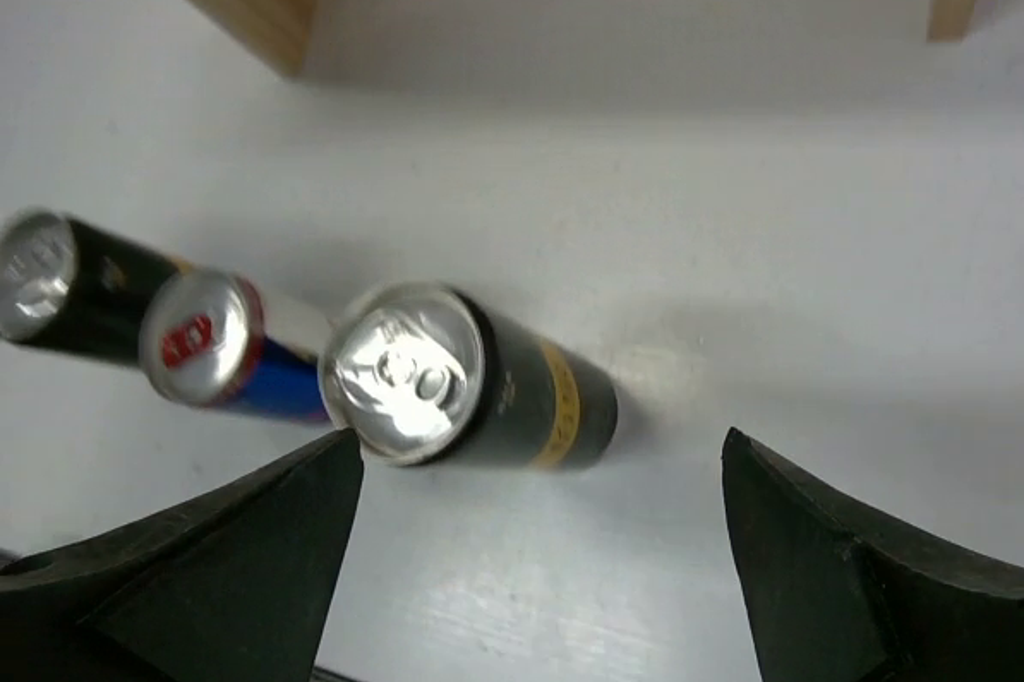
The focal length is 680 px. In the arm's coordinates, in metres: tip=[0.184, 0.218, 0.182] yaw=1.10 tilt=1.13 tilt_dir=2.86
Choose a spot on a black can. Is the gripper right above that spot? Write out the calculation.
Black can: at (78, 285)
Going straight down, the gripper lands at: (696, 487)
Offset right in the picture ≈ -0.206 m
Offset up in the picture ≈ 0.074 m
Picture right, in the arm's axes = (cos(yaw), sin(yaw)) = (cos(1.10), sin(1.10)) = (0.454, 0.891)
Picture up, in the arm's axes = (-sin(yaw), cos(yaw)) = (-0.891, 0.454)
Move = offset right * picture right + offset up * picture up = -0.206 * (0.454, 0.891) + 0.074 * (-0.891, 0.454) = (-0.159, -0.150) m
Goal = tip + move = (0.184, 0.218) + (-0.159, -0.150) = (0.025, 0.068) m
Length of the move = sqrt((-0.159)^2 + (-0.150)^2) = 0.219 m
Lined up (within 0.02 m)? 0.219 >= 0.02, so no
